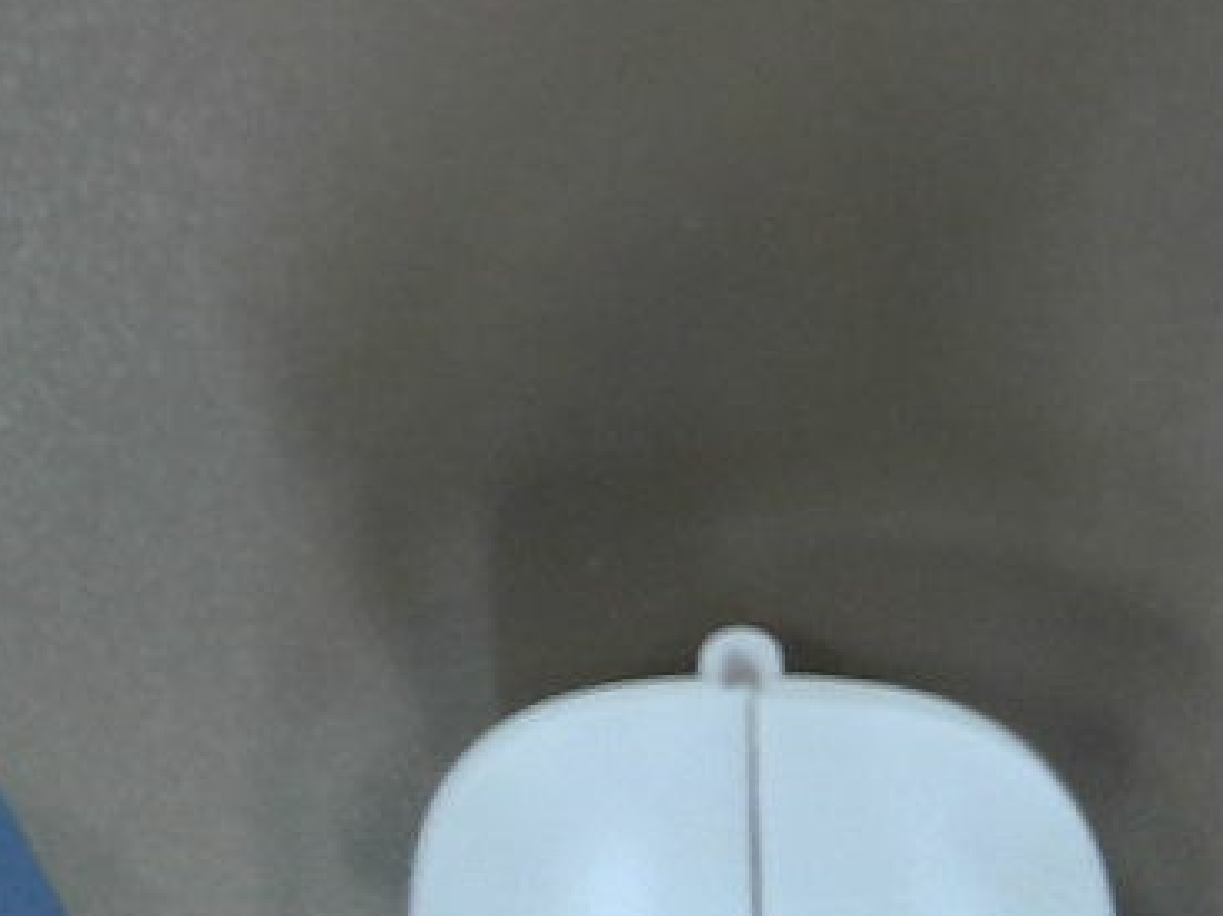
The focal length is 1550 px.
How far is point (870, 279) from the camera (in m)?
0.108
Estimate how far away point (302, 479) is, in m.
0.121
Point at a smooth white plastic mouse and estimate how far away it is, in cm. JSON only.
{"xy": [730, 870], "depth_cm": 11.4}
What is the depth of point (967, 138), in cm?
10.2
